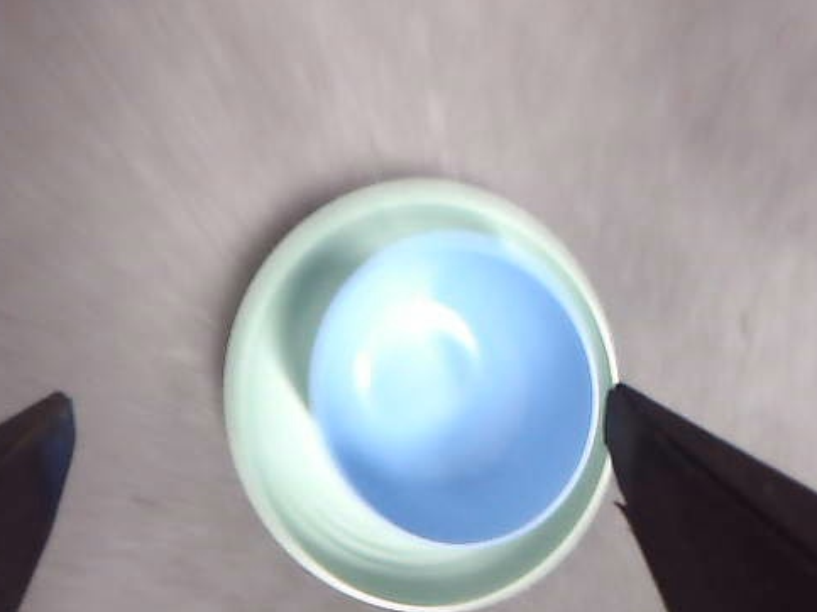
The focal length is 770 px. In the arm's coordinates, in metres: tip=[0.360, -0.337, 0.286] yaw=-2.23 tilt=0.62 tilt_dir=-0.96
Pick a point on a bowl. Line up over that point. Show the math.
Bowl: pixel (454, 384)
Where the gripper would land: (240, 408)
Error right in the picture ≈ 0.110 m
Error up in the picture ≈ 0.011 m
Picture right, in the arm's axes = (cos(yaw), sin(yaw)) = (cos(-2.23), sin(-2.23)) = (-0.612, -0.790)
Picture up, in the arm's axes = (-sin(yaw), cos(yaw)) = (0.790, -0.612)
Move = error right · picture right + error up · picture up = 0.110 · (-0.612, -0.790) + 0.011 · (0.790, -0.612) = (-0.059, -0.094) m
Target = tip + move = (0.360, -0.337) + (-0.059, -0.094) = (0.301, -0.431) m
Length of the move = √((-0.059)² + (-0.094)²) = 0.111 m
Lined up to begin with (within 0.02 m)? 0.111 ≥ 0.02, so no
